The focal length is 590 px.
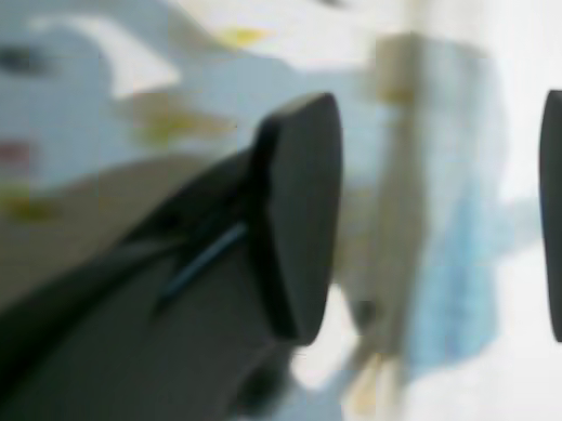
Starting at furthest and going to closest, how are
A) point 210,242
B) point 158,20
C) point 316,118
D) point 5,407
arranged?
point 158,20 > point 316,118 > point 210,242 > point 5,407

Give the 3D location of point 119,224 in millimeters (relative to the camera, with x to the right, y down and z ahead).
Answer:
(-32, 3, 138)

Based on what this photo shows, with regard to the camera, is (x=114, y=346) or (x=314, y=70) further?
(x=314, y=70)

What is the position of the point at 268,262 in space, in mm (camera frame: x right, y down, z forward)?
(-1, 8, 92)

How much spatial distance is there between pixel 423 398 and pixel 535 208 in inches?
2.11

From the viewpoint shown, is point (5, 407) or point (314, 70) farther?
point (314, 70)

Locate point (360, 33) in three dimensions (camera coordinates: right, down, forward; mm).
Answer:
(18, -41, 134)

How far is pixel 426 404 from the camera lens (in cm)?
14.0

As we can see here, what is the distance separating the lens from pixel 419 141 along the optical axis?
0.135m

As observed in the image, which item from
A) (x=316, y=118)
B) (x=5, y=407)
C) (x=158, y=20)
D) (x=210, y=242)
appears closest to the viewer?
(x=5, y=407)

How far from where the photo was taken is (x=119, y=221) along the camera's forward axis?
0.453ft

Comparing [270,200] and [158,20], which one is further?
[158,20]

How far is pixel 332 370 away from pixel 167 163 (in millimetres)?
59

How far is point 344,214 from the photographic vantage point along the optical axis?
0.137m

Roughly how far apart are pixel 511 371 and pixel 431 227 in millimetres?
42

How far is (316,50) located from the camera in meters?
0.134

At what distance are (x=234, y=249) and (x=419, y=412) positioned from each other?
3.06 inches

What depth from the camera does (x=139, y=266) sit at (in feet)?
0.254

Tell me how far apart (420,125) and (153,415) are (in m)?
0.085

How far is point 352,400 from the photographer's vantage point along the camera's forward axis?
14.0cm

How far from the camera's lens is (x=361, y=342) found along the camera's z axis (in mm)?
139

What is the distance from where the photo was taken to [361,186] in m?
0.136
